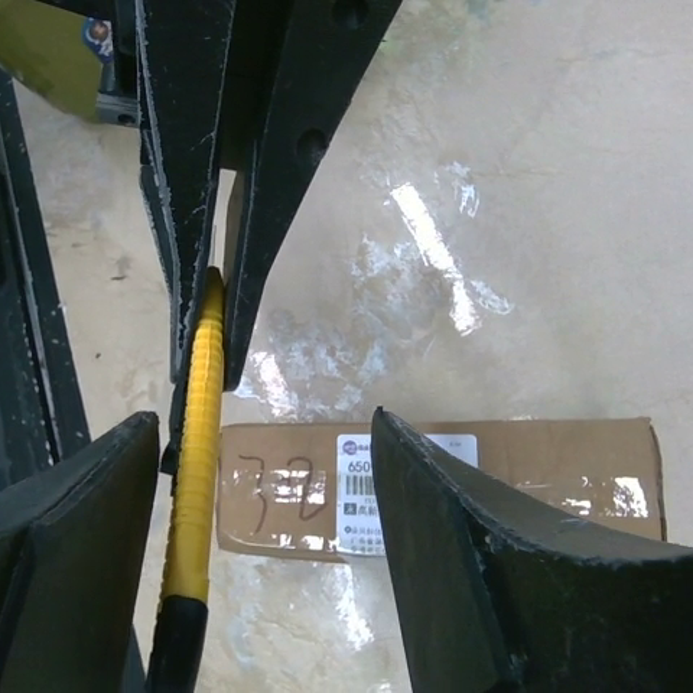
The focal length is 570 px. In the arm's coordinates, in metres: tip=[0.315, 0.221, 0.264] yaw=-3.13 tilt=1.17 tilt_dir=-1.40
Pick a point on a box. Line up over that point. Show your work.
Box: at (553, 459)
Going straight down, the gripper lands at: (395, 474)
Offset right in the image: about 0.088 m
Offset up in the image: about 0.002 m
Image right, in the arm's axes = (cos(yaw), sin(yaw)) = (cos(-3.13), sin(-3.13)) = (-1.000, -0.012)
Image up, in the arm's axes = (-sin(yaw), cos(yaw)) = (0.012, -1.000)
Move = offset right * image right + offset up * image up = 0.088 * (-1.000, -0.012) + 0.002 * (0.012, -1.000) = (-0.088, -0.003) m
Goal = tip + move = (0.315, 0.221) + (-0.088, -0.003) = (0.227, 0.218) m
Distance to move = sqrt((-0.088)^2 + (-0.003)^2) = 0.088 m
Lined up before the move (within 0.02 m)? 0.088 >= 0.02, so no
